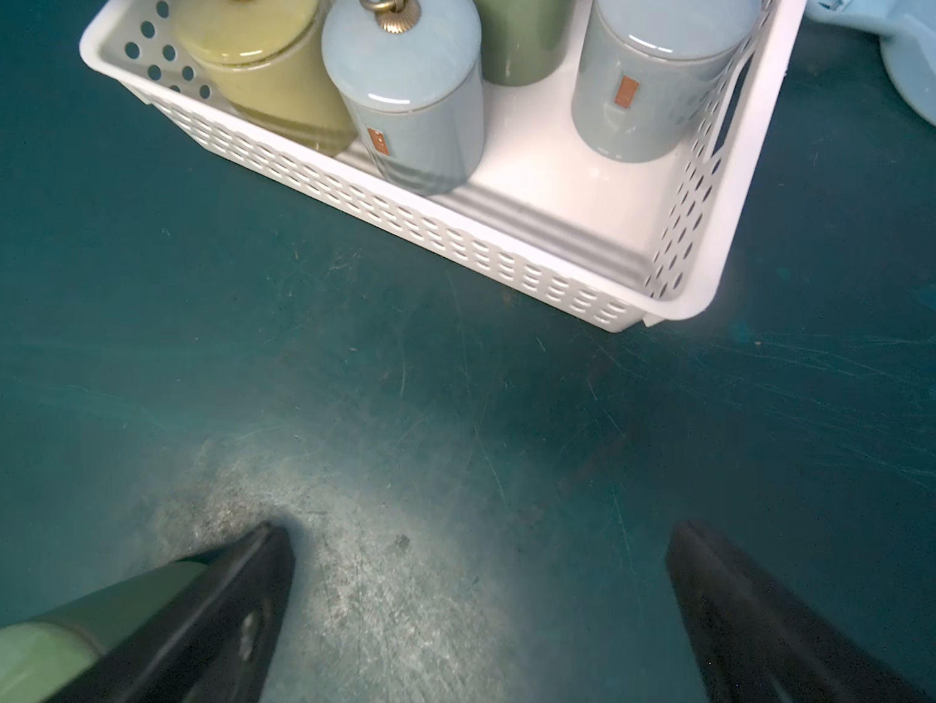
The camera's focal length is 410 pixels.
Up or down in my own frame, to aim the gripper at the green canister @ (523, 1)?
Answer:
up
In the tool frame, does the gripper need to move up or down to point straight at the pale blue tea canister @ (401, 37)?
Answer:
up
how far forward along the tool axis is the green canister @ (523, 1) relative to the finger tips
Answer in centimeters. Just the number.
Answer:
22.9
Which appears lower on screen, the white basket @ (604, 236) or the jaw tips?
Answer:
the jaw tips
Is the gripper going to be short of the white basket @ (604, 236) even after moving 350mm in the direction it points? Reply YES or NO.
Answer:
NO
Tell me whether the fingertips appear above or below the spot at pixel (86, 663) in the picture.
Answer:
above
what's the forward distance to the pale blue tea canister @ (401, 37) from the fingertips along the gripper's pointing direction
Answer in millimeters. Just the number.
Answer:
173
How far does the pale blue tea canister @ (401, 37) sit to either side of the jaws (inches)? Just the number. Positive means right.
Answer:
-1.6
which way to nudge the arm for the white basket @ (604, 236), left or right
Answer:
right
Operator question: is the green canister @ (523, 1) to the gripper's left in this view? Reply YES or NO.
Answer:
NO
